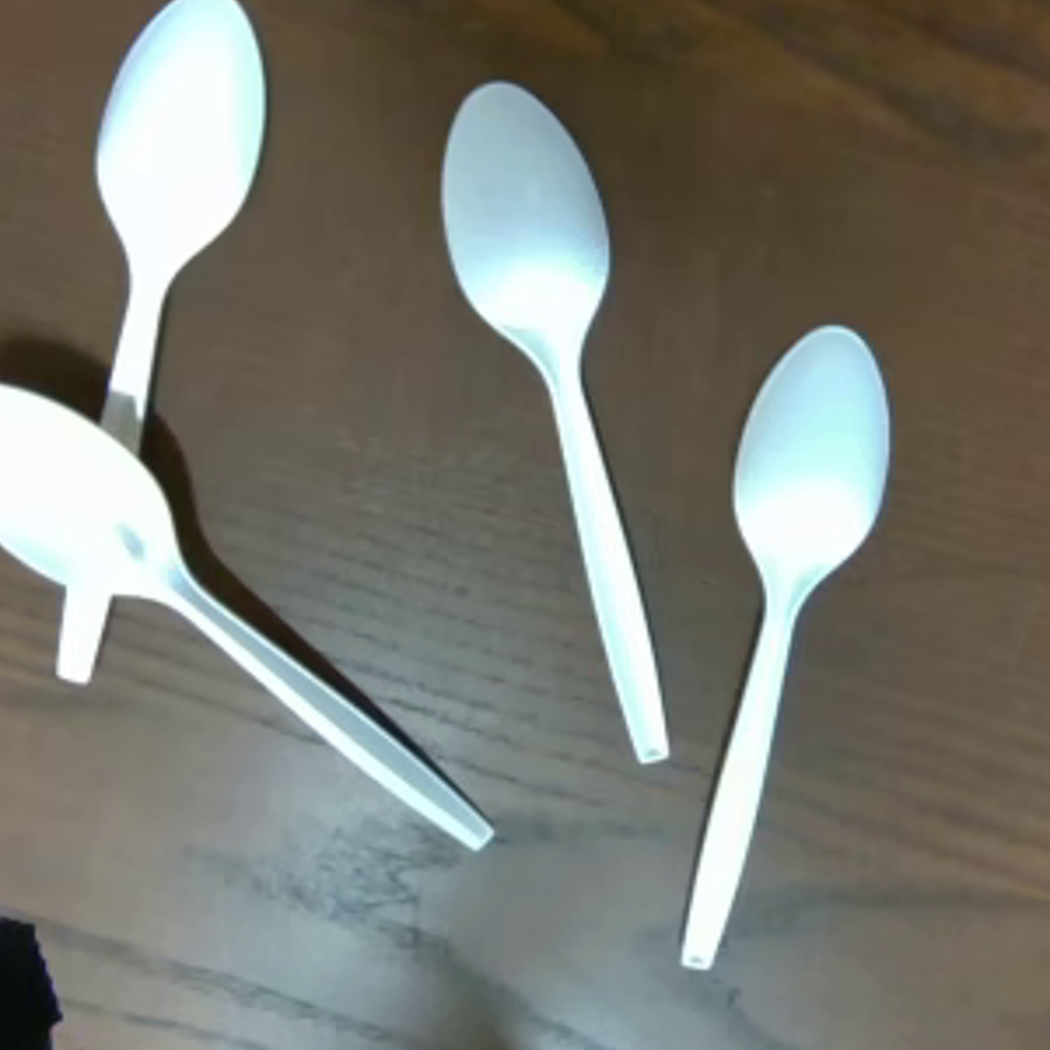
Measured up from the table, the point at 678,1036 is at 0.0 cm.
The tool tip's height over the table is 19.3 cm.
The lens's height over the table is 28.1 cm.
